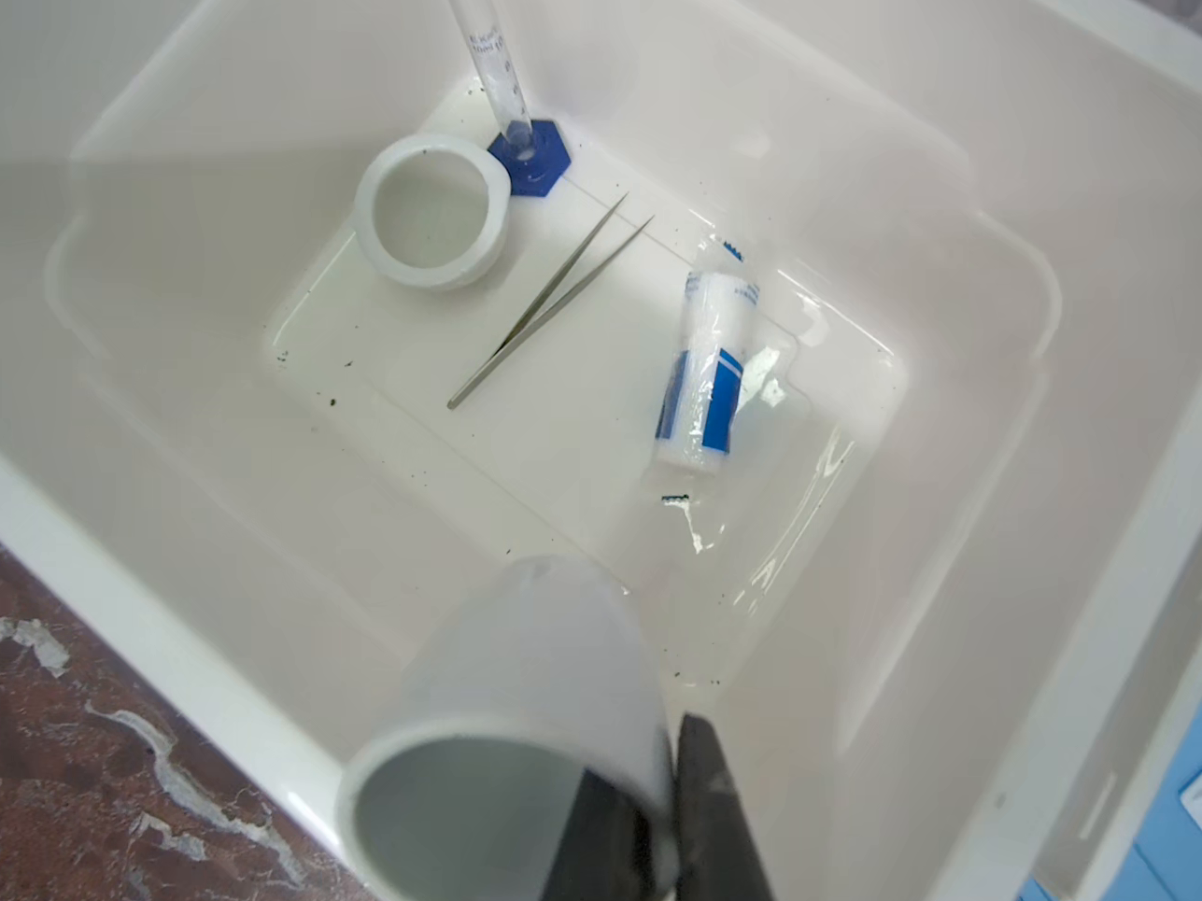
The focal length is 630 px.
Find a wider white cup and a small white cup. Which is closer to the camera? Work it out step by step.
Wider white cup: at (530, 701), depth ≈ 7.5 cm
Small white cup: at (430, 207), depth ≈ 29.7 cm
Comparison: 7.5 < 29.7
Closer to the camera: wider white cup
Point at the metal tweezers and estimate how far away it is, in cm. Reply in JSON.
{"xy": [530, 324], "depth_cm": 31.1}
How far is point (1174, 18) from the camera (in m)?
0.30
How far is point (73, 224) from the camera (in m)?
0.21
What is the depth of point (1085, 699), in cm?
12.0
